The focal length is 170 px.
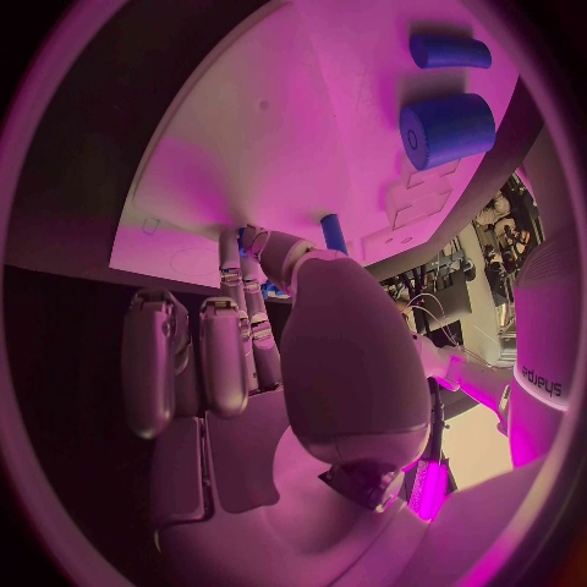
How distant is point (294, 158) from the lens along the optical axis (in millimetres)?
84

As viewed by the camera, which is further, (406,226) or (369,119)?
(406,226)

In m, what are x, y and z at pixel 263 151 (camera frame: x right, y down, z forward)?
(-0.013, -0.060, 0.075)

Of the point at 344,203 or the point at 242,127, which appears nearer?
the point at 242,127

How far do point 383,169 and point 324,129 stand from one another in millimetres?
68

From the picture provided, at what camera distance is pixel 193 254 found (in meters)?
0.160

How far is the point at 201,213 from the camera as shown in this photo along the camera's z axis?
0.098 meters

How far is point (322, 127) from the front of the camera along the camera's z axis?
0.228 ft

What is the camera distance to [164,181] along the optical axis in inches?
2.68

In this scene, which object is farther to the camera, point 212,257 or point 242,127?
point 212,257

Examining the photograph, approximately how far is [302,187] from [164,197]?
3.54 inches

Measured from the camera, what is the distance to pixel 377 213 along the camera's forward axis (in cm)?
16.3

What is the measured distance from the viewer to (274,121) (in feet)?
0.205

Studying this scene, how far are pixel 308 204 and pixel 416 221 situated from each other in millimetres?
166

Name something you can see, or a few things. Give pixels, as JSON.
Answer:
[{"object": "small blue peg", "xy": [243, 246]}]

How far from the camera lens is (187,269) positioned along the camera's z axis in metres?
0.183

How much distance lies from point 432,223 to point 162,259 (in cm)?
37.9

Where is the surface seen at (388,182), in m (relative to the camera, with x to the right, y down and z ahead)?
(0.090, -0.079, 0.120)
